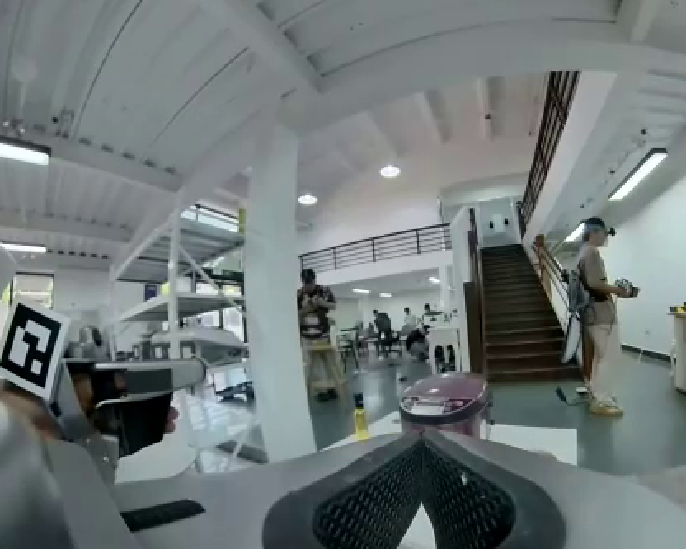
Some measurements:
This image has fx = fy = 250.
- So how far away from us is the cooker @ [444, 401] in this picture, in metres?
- 0.54 metres
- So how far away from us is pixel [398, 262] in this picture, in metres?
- 7.29 metres
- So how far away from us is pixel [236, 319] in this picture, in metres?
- 6.77 metres
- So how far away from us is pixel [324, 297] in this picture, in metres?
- 3.01 metres
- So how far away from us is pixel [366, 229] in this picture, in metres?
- 8.15 metres
